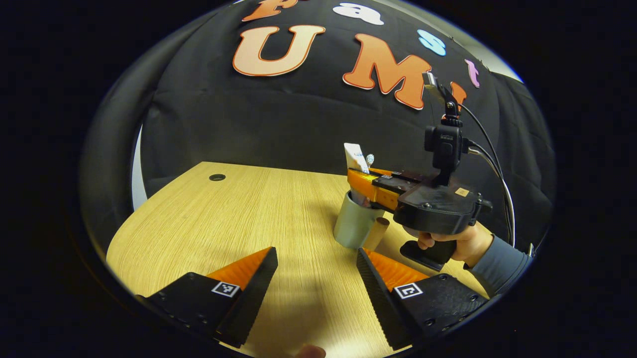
What's farther from the viewpoint: the grey-green cup seen at (x=353, y=227) or the wooden handle seen at (x=374, y=233)?
the grey-green cup
Which object lies further away from the lens, the spot at (x=261, y=298) or the wooden desktop seen at (x=259, y=214)?
the wooden desktop seen at (x=259, y=214)
The spot at (x=286, y=123) or the spot at (x=265, y=284), farther from camera?
the spot at (x=286, y=123)
Depth of the spot at (x=413, y=137) from the viewer?
59.1 centimeters
From the camera, how far is the spot at (x=306, y=186)?
52.2 centimeters
